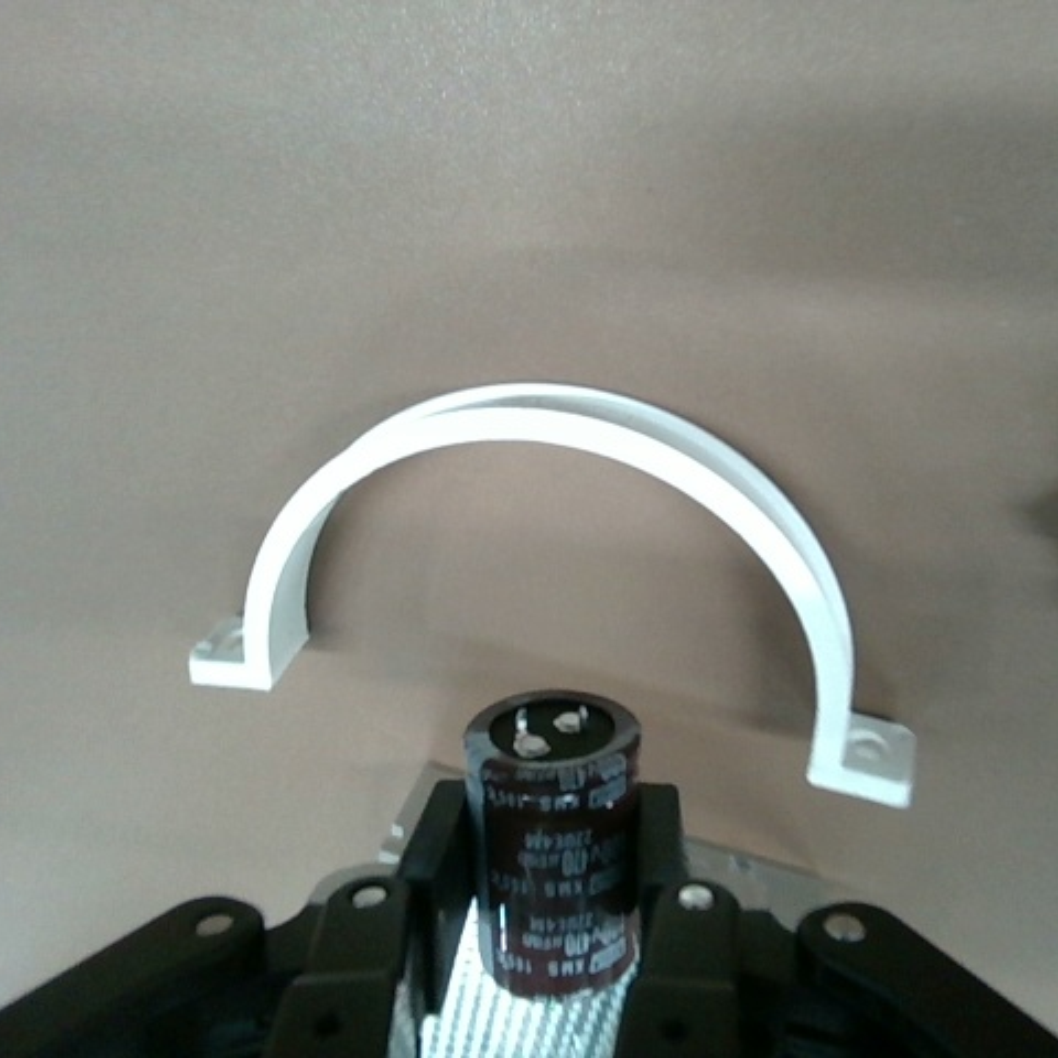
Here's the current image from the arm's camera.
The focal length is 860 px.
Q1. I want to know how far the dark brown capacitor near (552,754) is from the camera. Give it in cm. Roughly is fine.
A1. 14

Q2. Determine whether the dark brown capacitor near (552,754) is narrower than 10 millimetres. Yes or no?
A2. no

